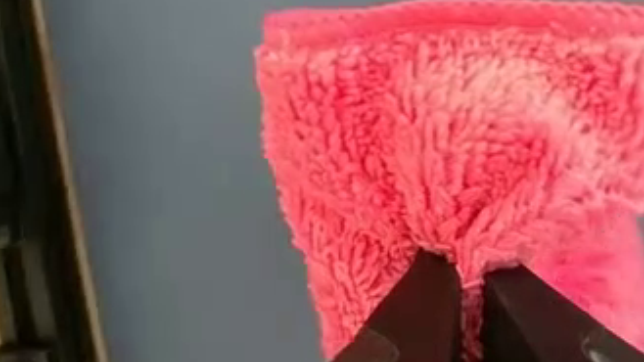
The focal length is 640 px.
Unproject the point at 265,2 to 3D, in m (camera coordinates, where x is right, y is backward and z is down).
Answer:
(-0.018, -0.217, -0.060)

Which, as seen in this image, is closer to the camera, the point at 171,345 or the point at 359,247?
the point at 359,247

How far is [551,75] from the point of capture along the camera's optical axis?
0.097 meters

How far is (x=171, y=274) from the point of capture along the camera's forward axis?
0.239 meters

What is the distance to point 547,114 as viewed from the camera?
0.317 feet

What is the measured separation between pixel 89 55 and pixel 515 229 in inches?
7.09

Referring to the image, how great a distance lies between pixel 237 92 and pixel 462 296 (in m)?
0.152

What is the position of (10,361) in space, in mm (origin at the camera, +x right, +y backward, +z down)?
(-102, -225, 60)

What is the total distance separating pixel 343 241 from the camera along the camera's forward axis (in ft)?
0.361

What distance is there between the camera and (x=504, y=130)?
0.316ft

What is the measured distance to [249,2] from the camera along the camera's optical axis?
0.218m

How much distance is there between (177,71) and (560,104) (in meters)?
0.157

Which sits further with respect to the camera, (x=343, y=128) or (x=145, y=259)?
(x=145, y=259)

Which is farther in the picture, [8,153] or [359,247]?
[8,153]

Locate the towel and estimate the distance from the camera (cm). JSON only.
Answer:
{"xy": [460, 245], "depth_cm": 9.7}

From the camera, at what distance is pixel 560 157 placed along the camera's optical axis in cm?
9.6

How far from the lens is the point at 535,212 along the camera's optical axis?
95 millimetres

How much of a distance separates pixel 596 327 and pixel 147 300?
0.197 metres
